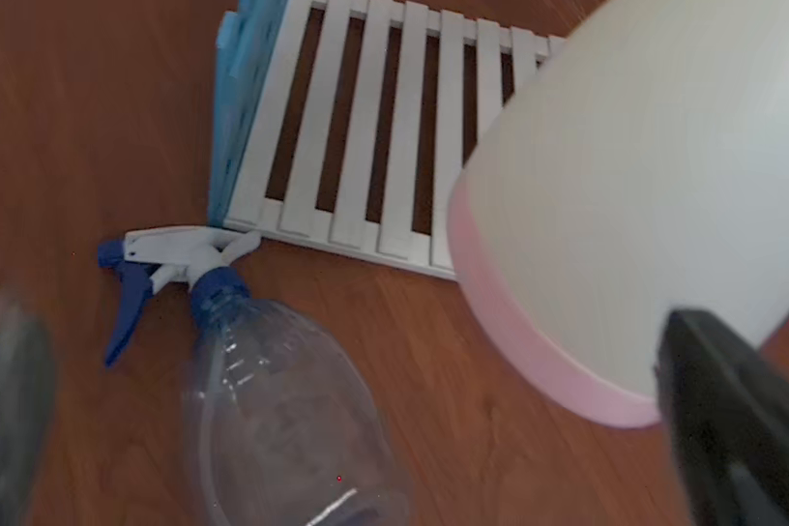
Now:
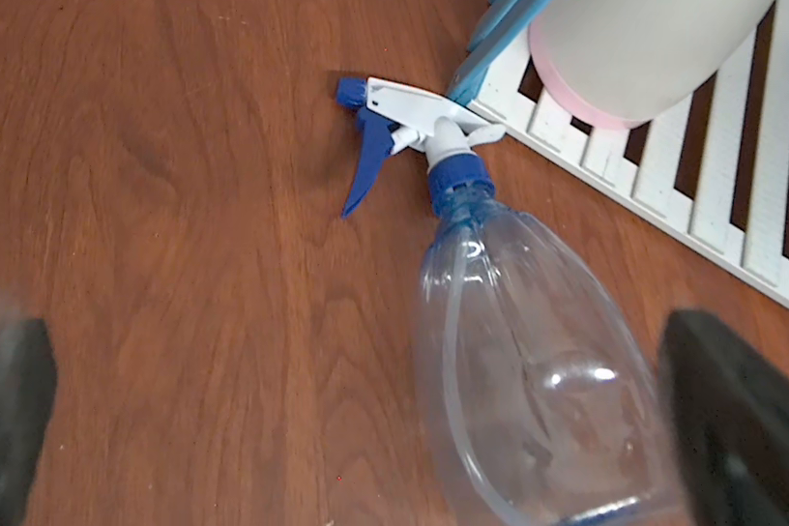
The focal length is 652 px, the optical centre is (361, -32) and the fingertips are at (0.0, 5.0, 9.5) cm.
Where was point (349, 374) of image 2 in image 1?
[143, 516]
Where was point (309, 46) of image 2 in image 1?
[70, 225]
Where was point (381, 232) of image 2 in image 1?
[160, 371]
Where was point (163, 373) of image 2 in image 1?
out of view
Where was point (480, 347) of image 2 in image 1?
[248, 444]
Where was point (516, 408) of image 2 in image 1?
[291, 489]
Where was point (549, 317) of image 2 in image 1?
[308, 394]
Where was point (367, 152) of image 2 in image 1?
[127, 300]
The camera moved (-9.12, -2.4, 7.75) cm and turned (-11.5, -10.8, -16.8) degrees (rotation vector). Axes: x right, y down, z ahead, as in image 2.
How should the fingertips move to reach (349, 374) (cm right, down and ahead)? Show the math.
Match in image 1: (143, 516)
Lens distortion: small
Without the rotation = (143, 516) rotated by (11.5, 10.8, 16.8) degrees = (184, 249)
Disparity in x = 184 - 349 = -165 px
Pixels from centre = 184 - 361 = -177 px
Depth = (focal length * move right - pixels from centre * move ahead) / disparity = (652 * (-9.12) - (-177) * 7.75) / (-165) = (-5946.24 - (-1371.75)) / (-165) = -4574.49 / (-165) = 27.7 cm
Right of the camera ≈ -0.5 cm
Down from the camera ≈ 16.1 cm
Offset = (right, down, depth) - fingertips = (-0.5, 16.1, 27.7) - (0.0, 5.0, 9.5) = (-0.5, 11.1, 18.2) cm
If I closed now, would that point be between the fingertips? no
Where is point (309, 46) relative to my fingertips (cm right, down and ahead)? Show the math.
Match in image 1: (70, 225)
Lens distortion: small
Without the rotation = (70, 225) rotated by (11.5, 10.8, 16.8) degrees = (179, 6)
Disparity in x = 179 - 309 = -130 px
Pixels from centre = 179 - 361 = -182 px
Depth = (focal length * move right - pixels from centre * move ahead) / disparity = (652 * (-9.12) - (-182) * 7.75) / (-130) = (-5946.24 - (-1410.5)) / (-130) = -4535.74 / (-130) = 34.9 cm
Right of the camera ≈ -2.8 cm
Down from the camera ≈ 3.9 cm
Offset = (right, down, depth) - fingertips = (-2.8, 3.9, 34.9) - (0.0, 5.0, 9.5) = (-2.8, -1.1, 25.4) cm
If I closed now, would that point be between the fingertips? no
